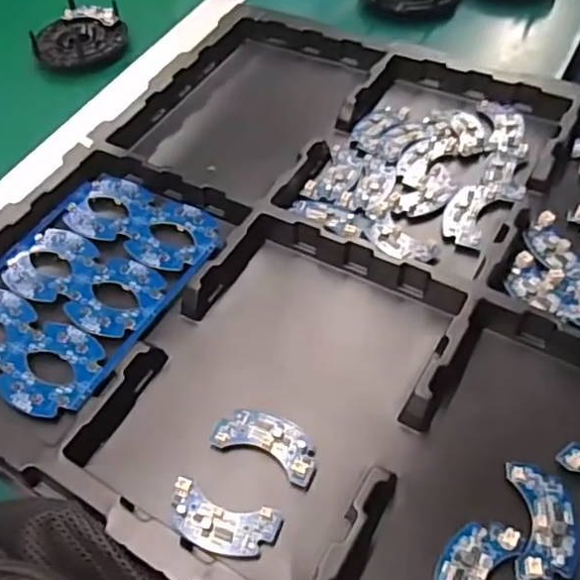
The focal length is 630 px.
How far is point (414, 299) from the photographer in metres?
0.449

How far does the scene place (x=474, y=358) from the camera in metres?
0.420

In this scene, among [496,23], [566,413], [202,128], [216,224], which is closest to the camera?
[566,413]

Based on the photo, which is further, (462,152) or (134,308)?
(462,152)

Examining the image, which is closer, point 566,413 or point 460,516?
point 460,516

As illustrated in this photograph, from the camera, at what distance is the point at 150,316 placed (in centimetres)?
43.6

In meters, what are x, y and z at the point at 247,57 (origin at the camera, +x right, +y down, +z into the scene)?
(-0.046, -0.235, 0.648)

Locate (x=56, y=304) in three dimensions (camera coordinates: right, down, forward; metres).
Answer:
(-0.172, 0.011, 0.446)

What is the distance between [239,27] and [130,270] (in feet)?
1.061

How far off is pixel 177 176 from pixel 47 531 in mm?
289

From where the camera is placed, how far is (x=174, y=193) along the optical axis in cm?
51.7

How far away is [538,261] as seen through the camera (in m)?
0.466

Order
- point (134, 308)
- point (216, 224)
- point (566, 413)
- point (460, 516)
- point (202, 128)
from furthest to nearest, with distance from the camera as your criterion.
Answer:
point (202, 128), point (216, 224), point (134, 308), point (566, 413), point (460, 516)

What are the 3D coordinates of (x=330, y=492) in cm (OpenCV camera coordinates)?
(2.2, 11.8, 36.5)

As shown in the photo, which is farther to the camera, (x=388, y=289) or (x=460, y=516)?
(x=388, y=289)

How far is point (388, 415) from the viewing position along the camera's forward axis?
0.396 m

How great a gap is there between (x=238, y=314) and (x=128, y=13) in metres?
0.798

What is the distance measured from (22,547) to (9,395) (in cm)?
11.6

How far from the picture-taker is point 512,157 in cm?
53.9

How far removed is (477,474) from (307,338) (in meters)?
0.138

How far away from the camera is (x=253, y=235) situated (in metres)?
0.468

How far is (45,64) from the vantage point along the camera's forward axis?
2.162ft

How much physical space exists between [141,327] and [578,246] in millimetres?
321
